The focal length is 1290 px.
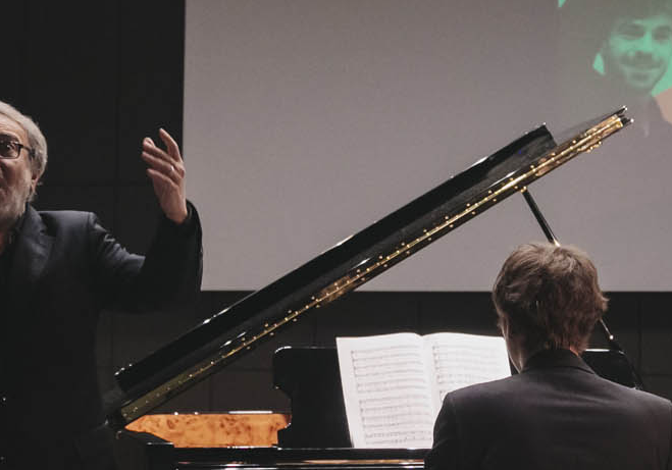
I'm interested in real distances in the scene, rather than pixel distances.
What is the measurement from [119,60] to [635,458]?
474cm

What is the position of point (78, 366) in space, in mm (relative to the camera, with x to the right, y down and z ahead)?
(-499, 255, 2557)

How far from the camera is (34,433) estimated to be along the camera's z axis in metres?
2.48

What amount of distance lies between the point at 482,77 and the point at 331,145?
0.72 metres

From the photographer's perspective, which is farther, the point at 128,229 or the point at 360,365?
the point at 128,229

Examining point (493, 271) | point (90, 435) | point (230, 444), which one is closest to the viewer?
point (90, 435)

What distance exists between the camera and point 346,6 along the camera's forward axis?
5.64 metres

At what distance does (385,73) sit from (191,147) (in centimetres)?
93

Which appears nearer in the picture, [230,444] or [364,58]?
[230,444]

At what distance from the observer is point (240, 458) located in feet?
8.60

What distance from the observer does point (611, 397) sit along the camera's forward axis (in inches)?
79.1

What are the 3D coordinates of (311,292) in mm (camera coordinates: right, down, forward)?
(-51, 121, 2749)

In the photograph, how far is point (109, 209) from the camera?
634 centimetres

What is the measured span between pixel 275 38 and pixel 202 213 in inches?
33.1

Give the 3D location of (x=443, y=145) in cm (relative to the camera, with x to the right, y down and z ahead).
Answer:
(46, -39, 554)

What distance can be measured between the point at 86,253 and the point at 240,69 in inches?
125

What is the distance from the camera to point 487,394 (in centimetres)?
199

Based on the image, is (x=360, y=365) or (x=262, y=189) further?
(x=262, y=189)

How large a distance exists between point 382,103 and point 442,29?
413mm

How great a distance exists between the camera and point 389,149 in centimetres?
559

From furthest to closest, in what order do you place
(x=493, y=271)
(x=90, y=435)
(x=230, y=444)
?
(x=493, y=271)
(x=230, y=444)
(x=90, y=435)

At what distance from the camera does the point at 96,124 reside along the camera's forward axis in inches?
250

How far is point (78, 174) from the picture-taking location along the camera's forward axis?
20.9 feet
